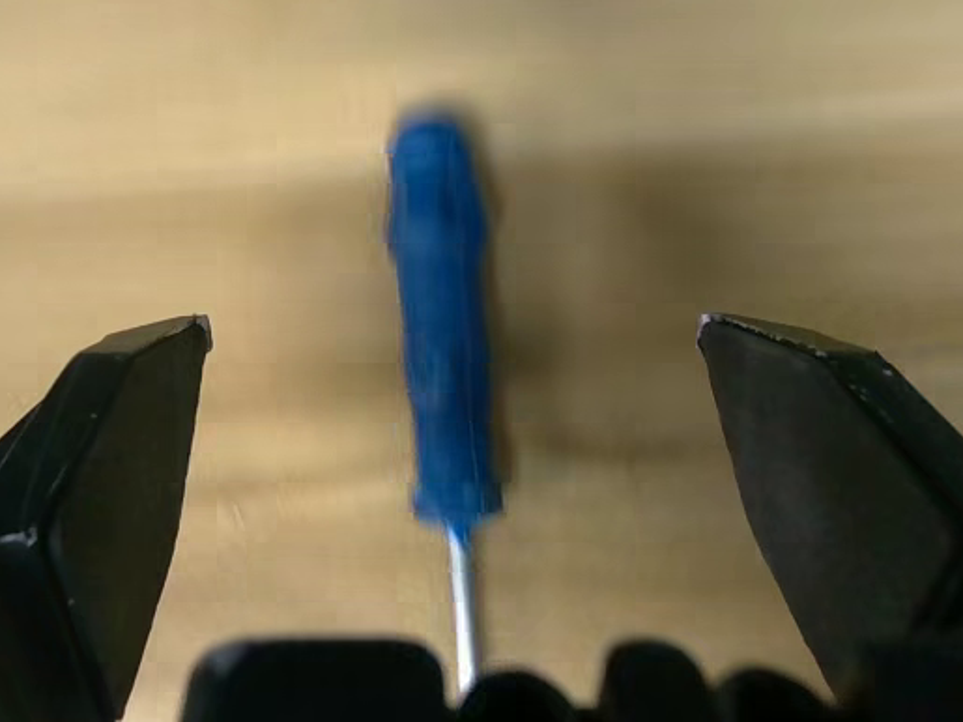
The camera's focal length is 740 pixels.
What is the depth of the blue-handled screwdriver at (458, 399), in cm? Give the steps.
Real span ≈ 1.6 cm
Endpoints: (412, 402), (491, 398)
Span in pixels = √((491 − 412)² + (402 − 398)²) = 79 px
Depth = focal length × real span / span in pixels = 740 × 1.6 / 79 = 15.0 cm
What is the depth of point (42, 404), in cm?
7.2
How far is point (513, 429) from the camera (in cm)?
15.7
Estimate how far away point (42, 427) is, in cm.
6.9
